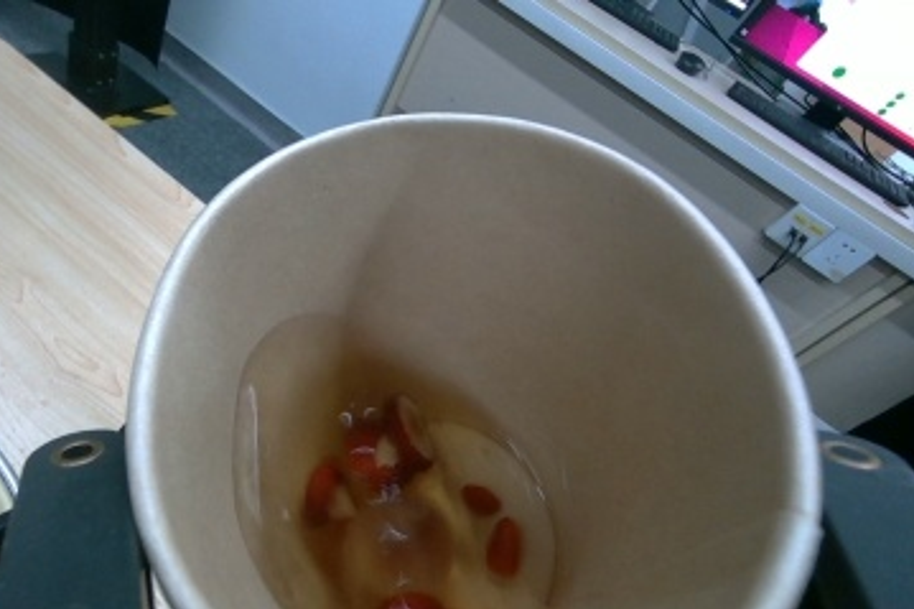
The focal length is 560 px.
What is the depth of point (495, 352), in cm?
12.2
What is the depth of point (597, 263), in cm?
9.1
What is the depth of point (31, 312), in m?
0.375
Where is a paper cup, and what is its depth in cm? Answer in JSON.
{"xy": [477, 332], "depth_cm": 12.1}
